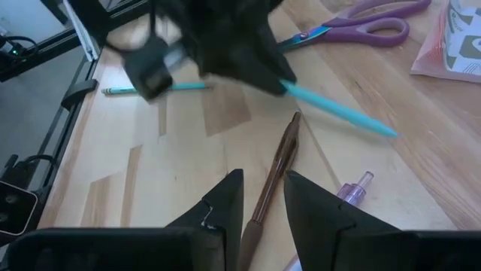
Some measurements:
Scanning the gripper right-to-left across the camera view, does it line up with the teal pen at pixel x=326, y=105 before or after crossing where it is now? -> Before.
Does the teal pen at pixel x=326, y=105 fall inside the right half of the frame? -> Yes.
